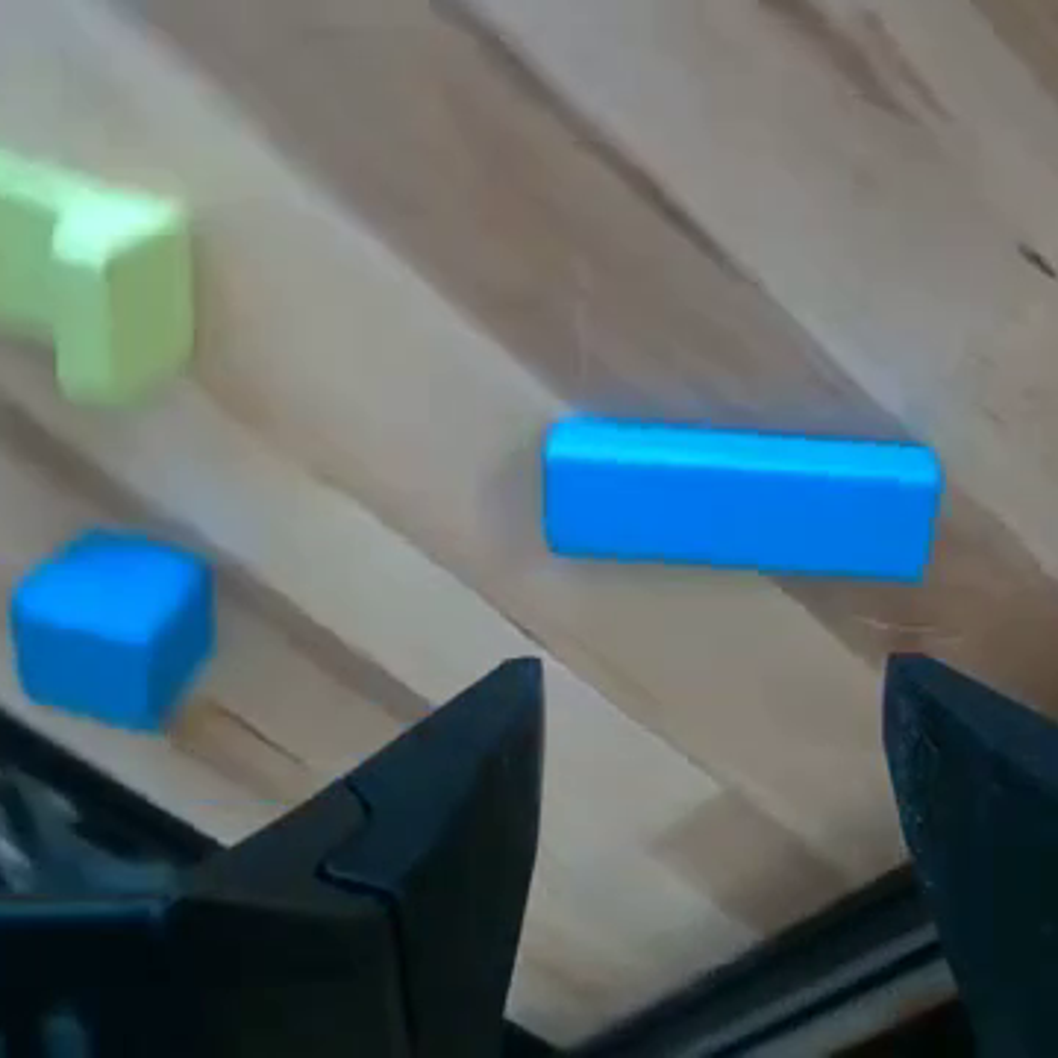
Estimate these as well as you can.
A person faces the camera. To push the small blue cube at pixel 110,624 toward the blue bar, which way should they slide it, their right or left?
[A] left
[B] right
[A] left
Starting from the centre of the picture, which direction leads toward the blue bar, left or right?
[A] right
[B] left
[A] right
